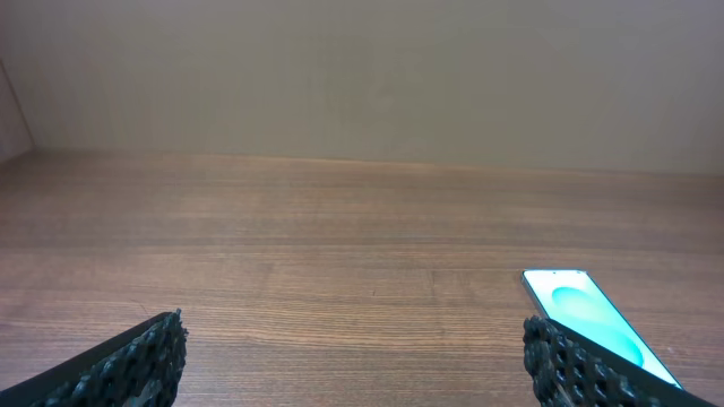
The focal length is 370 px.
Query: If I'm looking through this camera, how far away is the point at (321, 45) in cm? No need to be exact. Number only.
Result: 54
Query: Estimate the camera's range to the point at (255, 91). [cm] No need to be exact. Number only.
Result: 57
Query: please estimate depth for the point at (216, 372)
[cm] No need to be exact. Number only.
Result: 27
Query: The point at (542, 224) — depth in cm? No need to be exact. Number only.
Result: 47
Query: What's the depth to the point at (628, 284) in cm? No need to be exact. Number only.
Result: 38
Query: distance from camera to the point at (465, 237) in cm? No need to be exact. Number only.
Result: 44
